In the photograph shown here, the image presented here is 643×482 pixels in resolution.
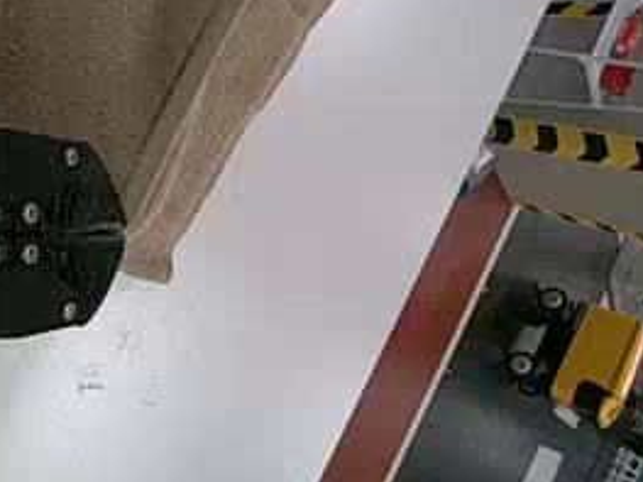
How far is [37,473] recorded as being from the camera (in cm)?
29.4

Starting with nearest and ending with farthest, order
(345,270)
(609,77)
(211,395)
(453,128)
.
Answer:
(211,395) → (345,270) → (453,128) → (609,77)

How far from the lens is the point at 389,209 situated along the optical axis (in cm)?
49.3

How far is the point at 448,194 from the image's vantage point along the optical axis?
57.8 centimetres

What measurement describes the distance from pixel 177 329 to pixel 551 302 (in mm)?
4053

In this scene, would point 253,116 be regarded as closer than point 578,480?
Yes

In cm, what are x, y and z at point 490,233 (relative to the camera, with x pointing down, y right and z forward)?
(-4.1, 91.9, 294.0)

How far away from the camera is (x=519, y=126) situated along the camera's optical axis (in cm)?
229.0

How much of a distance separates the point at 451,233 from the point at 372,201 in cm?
215.6

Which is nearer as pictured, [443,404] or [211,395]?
[211,395]

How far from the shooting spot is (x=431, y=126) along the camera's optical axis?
1.664 ft

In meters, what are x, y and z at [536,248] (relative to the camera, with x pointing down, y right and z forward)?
(0.049, 1.473, 3.698)

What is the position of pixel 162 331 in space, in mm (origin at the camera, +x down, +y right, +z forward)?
(57, -101, 333)

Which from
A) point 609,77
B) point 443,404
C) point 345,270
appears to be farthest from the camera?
point 443,404

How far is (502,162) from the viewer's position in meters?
2.574

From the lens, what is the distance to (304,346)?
456 millimetres

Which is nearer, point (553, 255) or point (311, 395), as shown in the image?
point (311, 395)

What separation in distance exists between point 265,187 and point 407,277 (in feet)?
0.805

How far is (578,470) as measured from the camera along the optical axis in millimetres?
8267

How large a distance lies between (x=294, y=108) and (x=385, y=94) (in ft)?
0.349

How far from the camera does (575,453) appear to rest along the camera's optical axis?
775.2cm

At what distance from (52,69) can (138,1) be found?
0.051 metres

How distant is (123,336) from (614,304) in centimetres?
719.6
